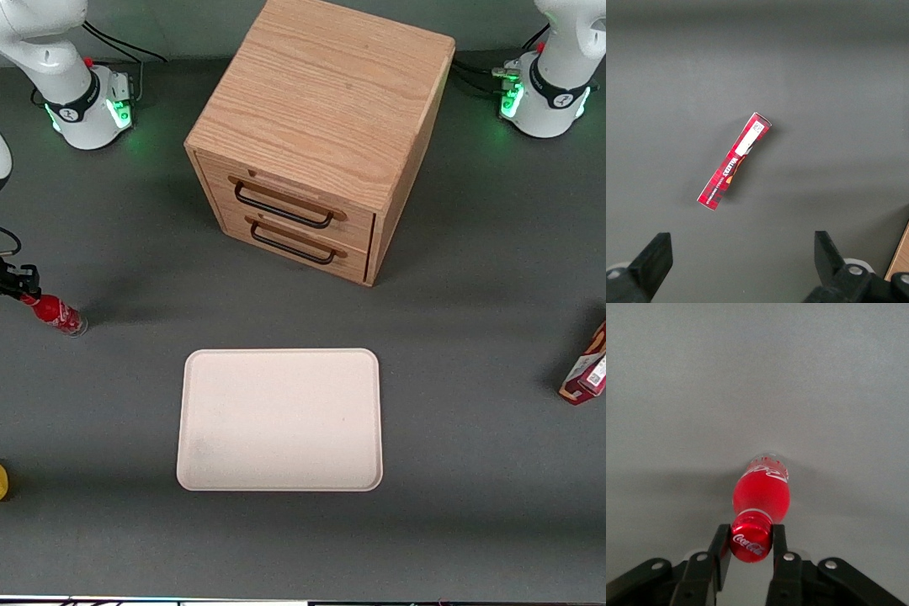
Distance of the bottle seen at x=762, y=492 from the lens?
=> 187 millimetres.
quick check: the spot at x=757, y=528 or the spot at x=716, y=468 closer to cam?
=> The spot at x=757, y=528.
Guess how far the spot at x=837, y=538 is from the lens.
=> 330 millimetres.
In this picture, how far from the camera is the spot at x=792, y=483?
=> 323 millimetres.
Along the viewing direction, how far away is the spot at x=812, y=454?
=> 314 millimetres.
camera to the spot at x=801, y=418 distance pls
=> 308 millimetres.
